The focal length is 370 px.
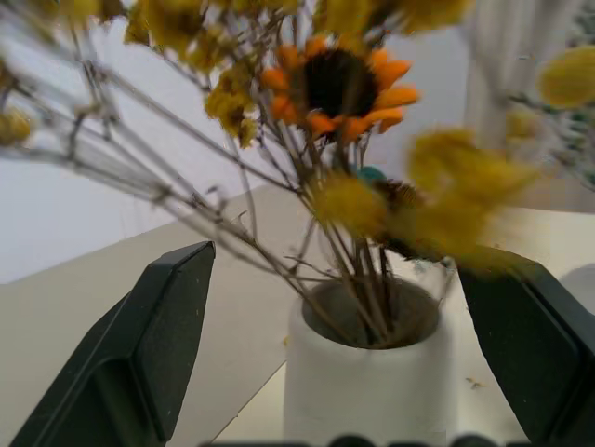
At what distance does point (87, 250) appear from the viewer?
0.563m

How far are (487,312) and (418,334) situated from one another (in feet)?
0.145

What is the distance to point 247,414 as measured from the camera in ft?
0.893

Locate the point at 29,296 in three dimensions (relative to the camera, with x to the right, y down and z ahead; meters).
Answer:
(-0.346, 0.091, 0.462)

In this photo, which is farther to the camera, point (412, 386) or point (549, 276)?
point (412, 386)

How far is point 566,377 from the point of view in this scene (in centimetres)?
6.2

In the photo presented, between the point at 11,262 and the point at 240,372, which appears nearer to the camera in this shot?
the point at 240,372

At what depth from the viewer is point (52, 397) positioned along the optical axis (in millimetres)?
55

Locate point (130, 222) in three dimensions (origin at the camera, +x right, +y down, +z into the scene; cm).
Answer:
(-28.4, -0.7, 61.6)

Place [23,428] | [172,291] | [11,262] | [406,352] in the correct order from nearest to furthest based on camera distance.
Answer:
1. [23,428]
2. [172,291]
3. [406,352]
4. [11,262]

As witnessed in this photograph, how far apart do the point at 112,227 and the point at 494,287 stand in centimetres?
61.8

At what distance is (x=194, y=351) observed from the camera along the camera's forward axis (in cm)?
8.7

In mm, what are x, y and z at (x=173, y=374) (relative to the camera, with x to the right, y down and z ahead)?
(-25, 30, 73)

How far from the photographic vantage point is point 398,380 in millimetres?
117

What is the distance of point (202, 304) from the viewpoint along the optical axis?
0.310 ft

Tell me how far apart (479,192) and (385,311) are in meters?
0.070

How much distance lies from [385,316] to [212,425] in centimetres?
19.9

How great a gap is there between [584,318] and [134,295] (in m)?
0.083

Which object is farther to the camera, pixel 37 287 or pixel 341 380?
pixel 37 287

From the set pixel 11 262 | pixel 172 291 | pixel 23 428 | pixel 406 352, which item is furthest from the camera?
pixel 11 262

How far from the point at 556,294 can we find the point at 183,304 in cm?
7.5

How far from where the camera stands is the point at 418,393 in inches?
4.77

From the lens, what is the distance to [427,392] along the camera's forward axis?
0.405 feet
